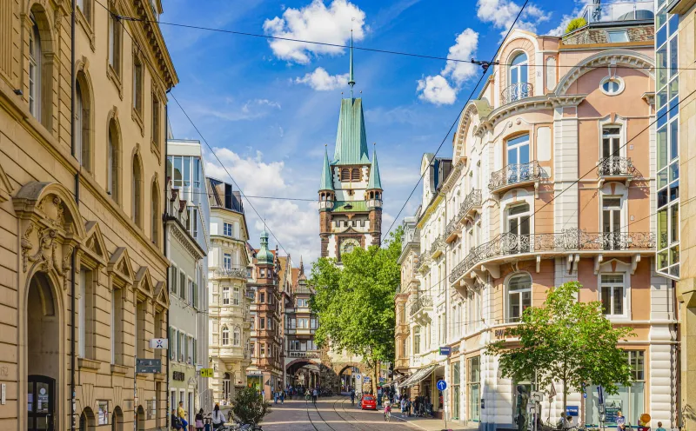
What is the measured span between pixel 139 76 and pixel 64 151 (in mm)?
10753

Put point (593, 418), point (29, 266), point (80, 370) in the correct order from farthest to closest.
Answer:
point (593, 418) → point (80, 370) → point (29, 266)

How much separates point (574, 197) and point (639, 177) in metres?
2.63

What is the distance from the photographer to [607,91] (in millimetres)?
37969

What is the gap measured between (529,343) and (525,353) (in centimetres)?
37

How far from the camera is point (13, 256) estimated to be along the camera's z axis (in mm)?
15039

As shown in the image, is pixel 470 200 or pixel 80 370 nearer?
pixel 80 370

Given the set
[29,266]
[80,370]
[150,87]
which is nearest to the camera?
[29,266]

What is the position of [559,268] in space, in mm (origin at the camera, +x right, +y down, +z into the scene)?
(8495, 2146, 37906)

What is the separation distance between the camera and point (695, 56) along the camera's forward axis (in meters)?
24.3

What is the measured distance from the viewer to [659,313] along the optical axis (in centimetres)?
3716

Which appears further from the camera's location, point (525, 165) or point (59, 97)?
point (525, 165)

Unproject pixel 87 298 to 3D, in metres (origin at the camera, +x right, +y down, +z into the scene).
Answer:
(-5.82, 1.86, 21.11)

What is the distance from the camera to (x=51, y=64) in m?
17.7

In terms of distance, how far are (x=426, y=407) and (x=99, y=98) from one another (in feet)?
144

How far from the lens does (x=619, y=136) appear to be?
37781mm

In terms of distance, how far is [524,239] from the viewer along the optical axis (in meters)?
38.2

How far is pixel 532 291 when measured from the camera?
3834cm

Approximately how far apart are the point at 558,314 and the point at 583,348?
153 centimetres

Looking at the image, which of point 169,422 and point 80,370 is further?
point 169,422

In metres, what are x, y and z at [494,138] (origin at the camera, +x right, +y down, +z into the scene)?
(6.26, -3.29, 40.38)

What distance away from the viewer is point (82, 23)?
20156 mm

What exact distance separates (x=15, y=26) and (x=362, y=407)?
6367 centimetres
